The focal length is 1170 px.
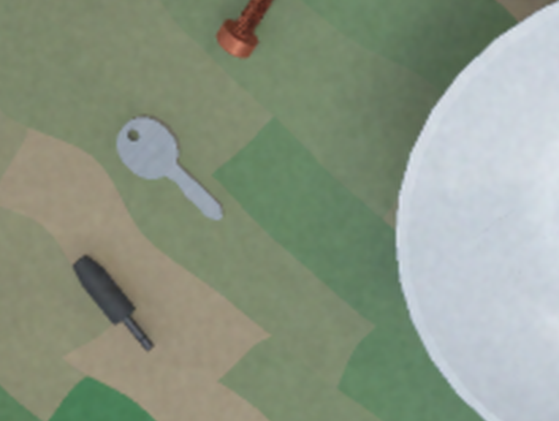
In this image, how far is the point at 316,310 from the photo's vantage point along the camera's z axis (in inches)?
14.59

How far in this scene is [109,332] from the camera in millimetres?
398

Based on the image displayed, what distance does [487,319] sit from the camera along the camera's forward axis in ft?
1.091

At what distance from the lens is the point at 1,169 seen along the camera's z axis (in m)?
0.384

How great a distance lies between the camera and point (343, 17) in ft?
1.081

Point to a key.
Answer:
(164, 158)

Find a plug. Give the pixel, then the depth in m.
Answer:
[109,297], 0.382 m
